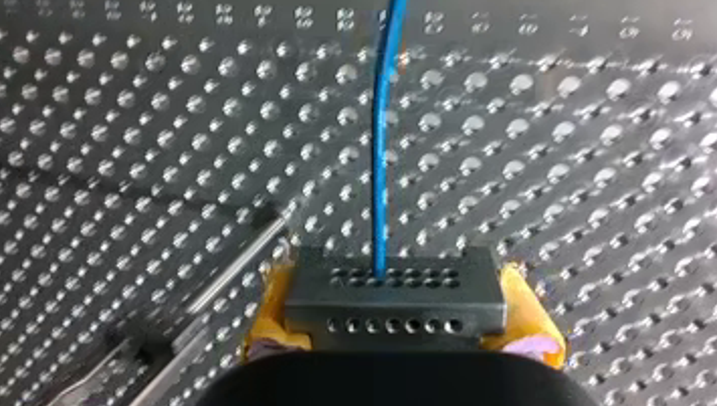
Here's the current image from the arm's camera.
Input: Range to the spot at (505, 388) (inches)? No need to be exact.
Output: 3in
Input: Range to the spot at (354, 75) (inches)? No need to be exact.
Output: 11in
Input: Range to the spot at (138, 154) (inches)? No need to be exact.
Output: 13in
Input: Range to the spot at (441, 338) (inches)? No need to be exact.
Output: 4in
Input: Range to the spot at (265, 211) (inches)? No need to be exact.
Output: 13in
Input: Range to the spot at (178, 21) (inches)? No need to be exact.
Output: 12in
